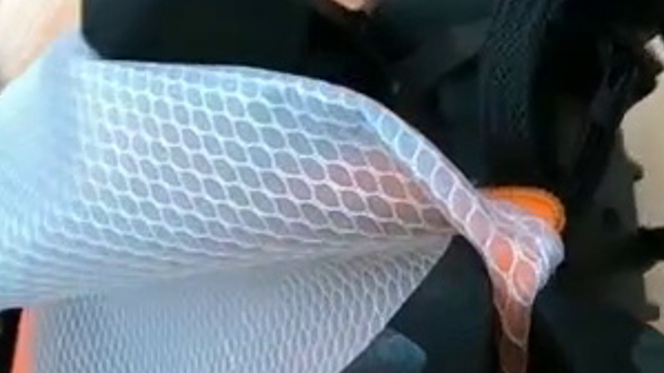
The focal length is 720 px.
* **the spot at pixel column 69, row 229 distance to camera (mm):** 135
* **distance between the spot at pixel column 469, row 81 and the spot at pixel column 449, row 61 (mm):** 8
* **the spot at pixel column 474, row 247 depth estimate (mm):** 96
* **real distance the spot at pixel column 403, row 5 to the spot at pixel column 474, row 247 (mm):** 94
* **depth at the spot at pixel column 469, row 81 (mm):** 160
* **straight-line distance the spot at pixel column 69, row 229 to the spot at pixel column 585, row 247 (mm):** 97
